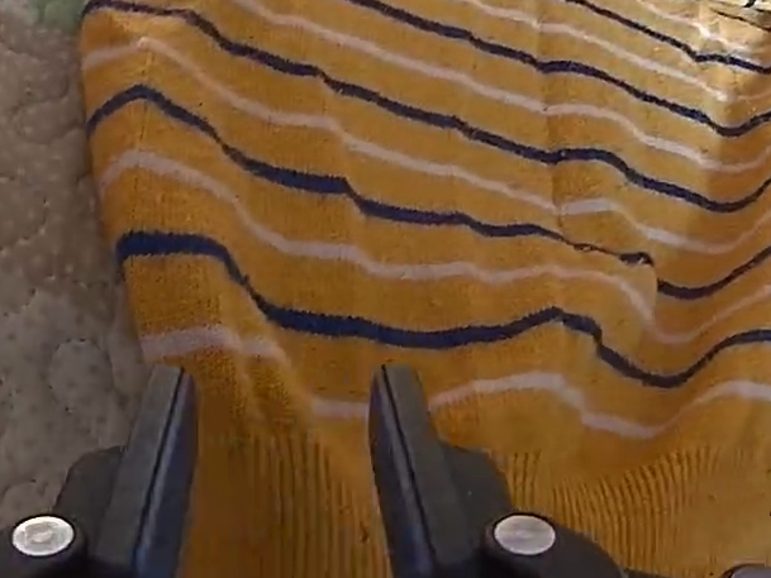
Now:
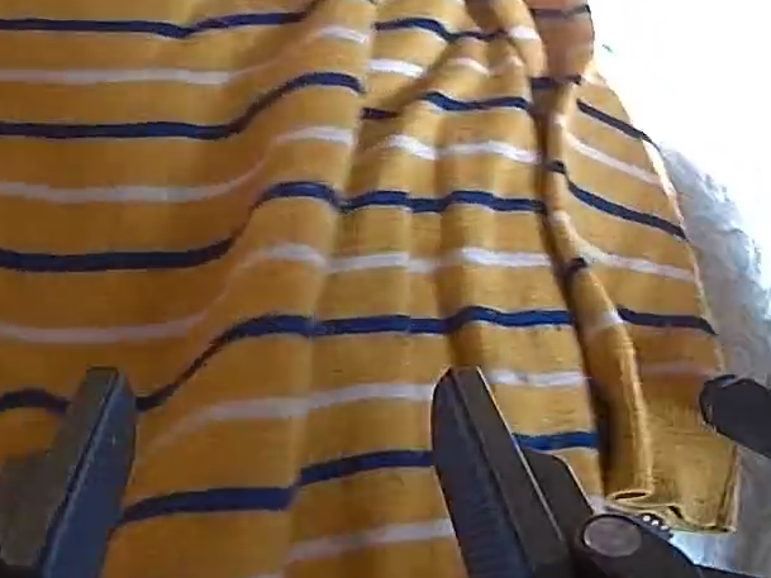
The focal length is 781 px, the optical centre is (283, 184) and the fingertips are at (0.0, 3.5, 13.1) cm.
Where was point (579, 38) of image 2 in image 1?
out of view
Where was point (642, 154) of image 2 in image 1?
out of view
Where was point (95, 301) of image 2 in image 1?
[668, 215]
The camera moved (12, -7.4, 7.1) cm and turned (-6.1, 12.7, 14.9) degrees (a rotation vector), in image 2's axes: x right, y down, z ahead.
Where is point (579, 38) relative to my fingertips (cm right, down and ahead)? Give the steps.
Same point in image 1: out of view, so can't triangulate
Depth by eye ≈ 29.6 cm
Right of the camera ≈ 11.9 cm
Down from the camera ≈ -5.9 cm
Offset = (right, down, depth) − fingertips = (11.9, -5.9, 29.6) − (0.0, 3.5, 13.1) = (11.9, -9.4, 16.5) cm
Between the fingers? no
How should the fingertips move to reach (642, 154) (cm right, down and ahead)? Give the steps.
Same point in image 1: out of view, so can't triangulate
Depth by eye ≈ 29.7 cm
Right of the camera ≈ 14.8 cm
Down from the camera ≈ -1.2 cm
Offset = (right, down, depth) − fingertips = (14.8, -1.2, 29.7) − (0.0, 3.5, 13.1) = (14.8, -4.7, 16.6) cm
Between the fingers? no
